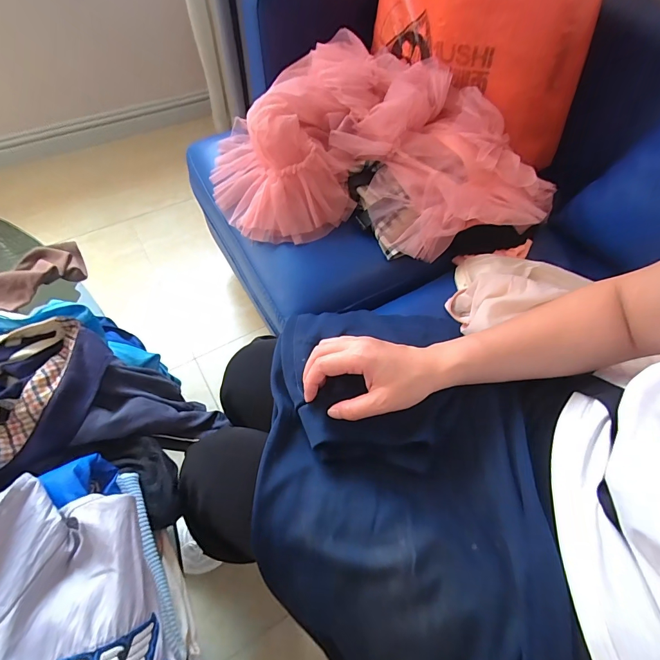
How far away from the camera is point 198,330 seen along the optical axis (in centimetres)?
115.7

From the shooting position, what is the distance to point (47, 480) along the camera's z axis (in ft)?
1.009

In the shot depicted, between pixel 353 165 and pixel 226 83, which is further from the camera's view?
pixel 226 83

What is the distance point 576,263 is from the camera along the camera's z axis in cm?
58.7

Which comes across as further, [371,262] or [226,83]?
[226,83]

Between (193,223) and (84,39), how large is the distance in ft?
2.826

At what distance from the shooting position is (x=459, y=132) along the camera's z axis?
1.895 ft

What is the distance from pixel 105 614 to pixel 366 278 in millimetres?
496

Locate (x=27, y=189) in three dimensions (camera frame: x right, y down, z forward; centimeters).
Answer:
(-99.6, -46.2, 121.5)

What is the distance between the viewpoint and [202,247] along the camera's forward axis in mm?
1171

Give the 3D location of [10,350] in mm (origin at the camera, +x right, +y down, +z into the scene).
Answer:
(-335, 22, 387)

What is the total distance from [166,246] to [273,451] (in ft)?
3.310

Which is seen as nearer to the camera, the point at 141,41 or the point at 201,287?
the point at 201,287

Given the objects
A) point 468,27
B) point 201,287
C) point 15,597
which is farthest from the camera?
point 201,287

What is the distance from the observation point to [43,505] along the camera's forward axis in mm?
277

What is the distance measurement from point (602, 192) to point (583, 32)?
26.0cm

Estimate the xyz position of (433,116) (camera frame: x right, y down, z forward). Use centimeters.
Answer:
(17.4, -35.8, 61.9)

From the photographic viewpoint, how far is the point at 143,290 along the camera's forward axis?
1.127 meters

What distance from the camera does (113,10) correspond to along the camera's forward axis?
49.72 inches

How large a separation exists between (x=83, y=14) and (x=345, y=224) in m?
1.461

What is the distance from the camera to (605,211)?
55.5cm

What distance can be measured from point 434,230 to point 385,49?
17.13 inches

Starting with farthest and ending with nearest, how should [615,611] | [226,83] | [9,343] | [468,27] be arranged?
[226,83] > [468,27] > [9,343] > [615,611]
